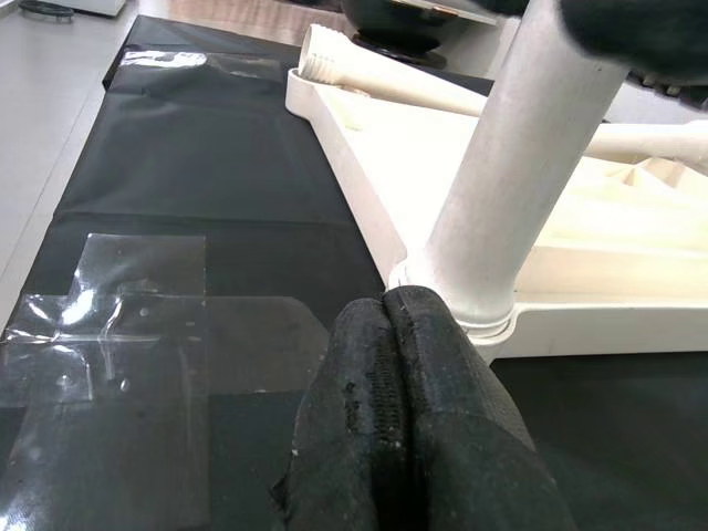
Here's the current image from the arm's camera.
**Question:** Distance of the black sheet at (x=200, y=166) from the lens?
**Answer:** 0.326 m

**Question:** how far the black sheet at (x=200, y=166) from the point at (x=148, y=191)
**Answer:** 0.051 m

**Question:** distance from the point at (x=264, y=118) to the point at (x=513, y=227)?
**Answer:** 0.324 m

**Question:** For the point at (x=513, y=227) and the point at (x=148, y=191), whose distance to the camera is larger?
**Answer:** the point at (x=148, y=191)

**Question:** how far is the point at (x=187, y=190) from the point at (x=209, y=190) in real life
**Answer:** 0.014 m

